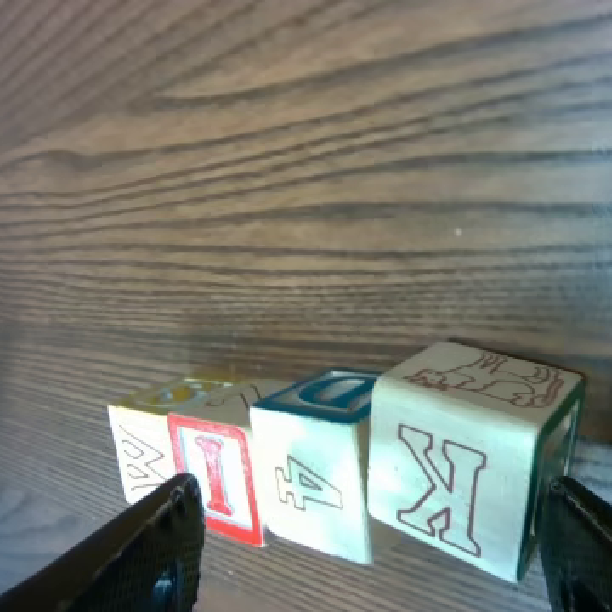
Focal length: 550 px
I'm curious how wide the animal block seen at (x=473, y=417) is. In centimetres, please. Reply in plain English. Edge to edge, the animal block seen at (x=473, y=417) spans 3.1 centimetres.
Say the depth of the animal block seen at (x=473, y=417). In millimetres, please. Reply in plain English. The animal block seen at (x=473, y=417) lies at roughly 90 millimetres from the camera.
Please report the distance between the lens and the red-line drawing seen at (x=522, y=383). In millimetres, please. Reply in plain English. The distance from the camera to the red-line drawing seen at (x=522, y=383) is 101 millimetres.
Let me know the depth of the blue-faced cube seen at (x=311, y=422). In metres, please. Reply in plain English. The z-distance from the camera to the blue-faced cube seen at (x=311, y=422) is 0.110 metres.
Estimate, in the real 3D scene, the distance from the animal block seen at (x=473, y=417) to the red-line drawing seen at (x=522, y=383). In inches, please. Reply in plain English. Straight-line distance, the animal block seen at (x=473, y=417) to the red-line drawing seen at (x=522, y=383): 0.6 inches.
